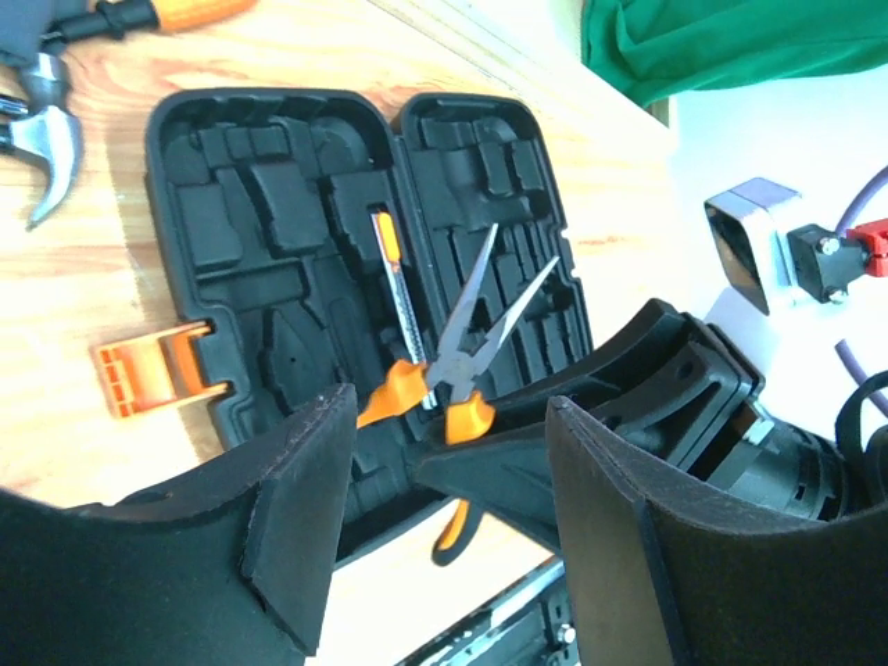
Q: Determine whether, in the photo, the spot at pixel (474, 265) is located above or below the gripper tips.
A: Above.
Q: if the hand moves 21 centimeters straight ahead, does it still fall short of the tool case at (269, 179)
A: No.
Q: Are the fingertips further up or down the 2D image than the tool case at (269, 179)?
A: Down.
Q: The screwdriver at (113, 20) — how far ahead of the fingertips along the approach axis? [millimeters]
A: 188 millimeters.
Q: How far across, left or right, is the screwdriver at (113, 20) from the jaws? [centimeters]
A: 16.1 centimeters to the left.
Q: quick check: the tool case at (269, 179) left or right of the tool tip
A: Left.
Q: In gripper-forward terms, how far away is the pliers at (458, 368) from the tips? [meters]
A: 0.047 meters.
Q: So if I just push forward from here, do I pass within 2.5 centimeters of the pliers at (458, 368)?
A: No.
